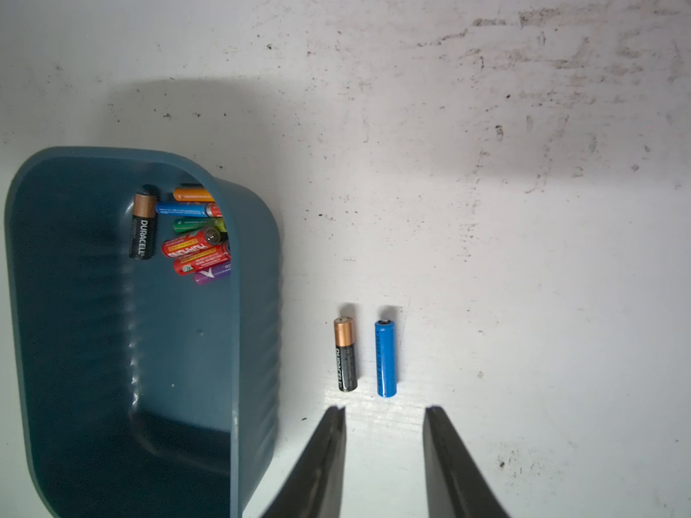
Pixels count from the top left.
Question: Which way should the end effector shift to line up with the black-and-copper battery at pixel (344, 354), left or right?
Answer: Left.

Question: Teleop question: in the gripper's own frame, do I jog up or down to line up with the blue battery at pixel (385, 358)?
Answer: Down.

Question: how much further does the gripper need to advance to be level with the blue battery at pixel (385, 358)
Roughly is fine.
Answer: 9 cm.

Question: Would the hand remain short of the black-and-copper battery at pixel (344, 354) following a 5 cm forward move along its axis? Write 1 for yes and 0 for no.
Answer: 1

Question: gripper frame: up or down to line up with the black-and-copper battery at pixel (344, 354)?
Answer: Down.

